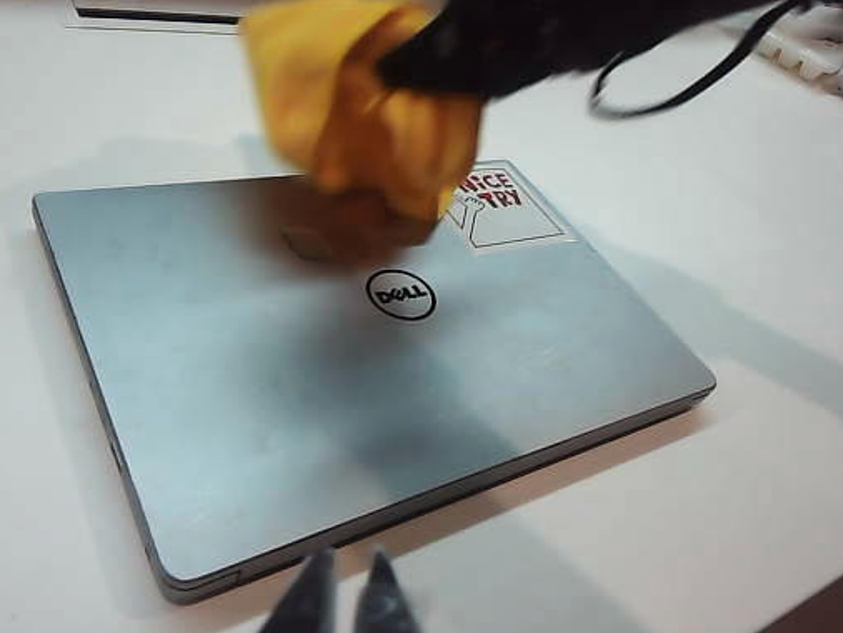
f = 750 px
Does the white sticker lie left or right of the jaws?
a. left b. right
b
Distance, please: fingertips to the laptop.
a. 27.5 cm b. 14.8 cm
a
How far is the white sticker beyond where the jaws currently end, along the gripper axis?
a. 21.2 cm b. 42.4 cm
b
